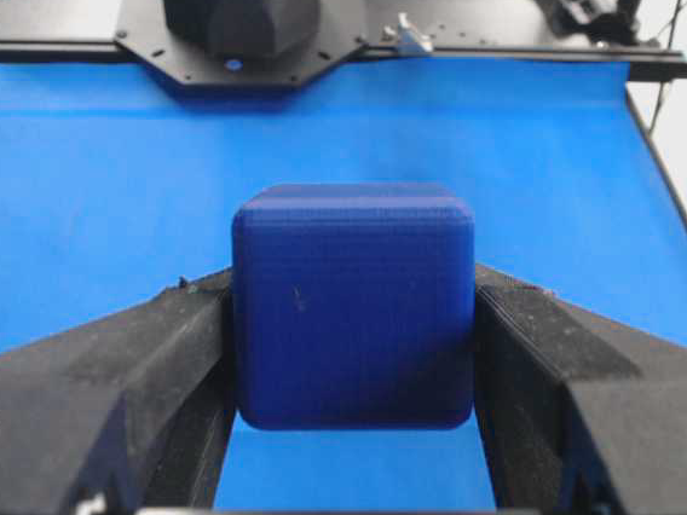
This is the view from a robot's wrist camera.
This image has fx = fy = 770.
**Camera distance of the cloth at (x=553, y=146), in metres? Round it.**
0.58 metres

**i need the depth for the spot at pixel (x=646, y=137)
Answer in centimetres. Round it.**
59 centimetres

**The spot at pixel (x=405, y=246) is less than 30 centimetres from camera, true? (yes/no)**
yes

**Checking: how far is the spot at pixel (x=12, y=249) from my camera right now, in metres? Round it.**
0.49 metres

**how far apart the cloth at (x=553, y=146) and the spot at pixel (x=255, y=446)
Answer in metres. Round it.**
0.32 metres

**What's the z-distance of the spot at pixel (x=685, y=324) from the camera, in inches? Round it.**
19 inches

